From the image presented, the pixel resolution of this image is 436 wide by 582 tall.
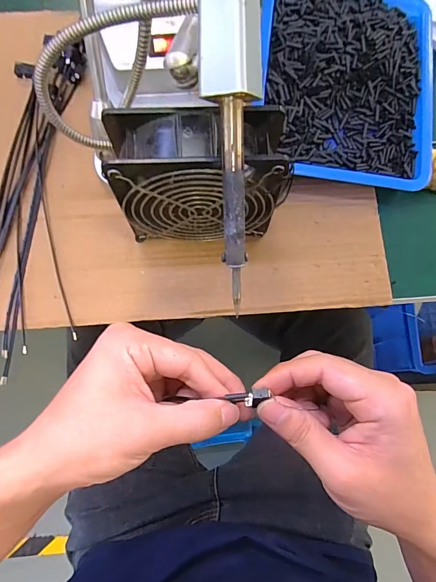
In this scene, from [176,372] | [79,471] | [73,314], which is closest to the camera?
[79,471]

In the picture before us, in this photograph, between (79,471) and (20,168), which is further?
(20,168)

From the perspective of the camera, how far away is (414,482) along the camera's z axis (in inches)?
7.93

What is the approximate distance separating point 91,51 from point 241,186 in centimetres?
15.4

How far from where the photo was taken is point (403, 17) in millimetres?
398

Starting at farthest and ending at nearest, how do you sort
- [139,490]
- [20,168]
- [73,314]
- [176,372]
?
[139,490] > [20,168] > [73,314] > [176,372]

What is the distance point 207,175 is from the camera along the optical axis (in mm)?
255

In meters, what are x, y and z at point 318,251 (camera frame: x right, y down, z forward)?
(0.096, -0.035, 0.355)

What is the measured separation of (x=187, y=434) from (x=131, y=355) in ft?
0.181

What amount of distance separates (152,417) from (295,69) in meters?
0.339

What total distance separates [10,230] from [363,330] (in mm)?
507

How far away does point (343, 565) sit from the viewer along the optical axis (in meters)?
0.371

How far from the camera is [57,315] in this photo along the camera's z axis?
1.095ft

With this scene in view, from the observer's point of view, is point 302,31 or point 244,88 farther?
point 302,31

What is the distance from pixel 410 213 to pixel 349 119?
0.112m

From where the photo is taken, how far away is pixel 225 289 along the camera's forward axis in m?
0.339

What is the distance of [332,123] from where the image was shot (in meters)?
0.380

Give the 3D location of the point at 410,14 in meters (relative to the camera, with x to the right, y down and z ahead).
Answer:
(0.198, -0.280, 0.403)

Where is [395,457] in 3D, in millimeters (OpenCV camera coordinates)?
(101, 95, 201)

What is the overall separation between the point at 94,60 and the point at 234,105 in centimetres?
13.1

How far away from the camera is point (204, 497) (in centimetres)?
43.7

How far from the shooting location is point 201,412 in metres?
0.211

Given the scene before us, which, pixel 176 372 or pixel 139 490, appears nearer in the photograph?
pixel 176 372
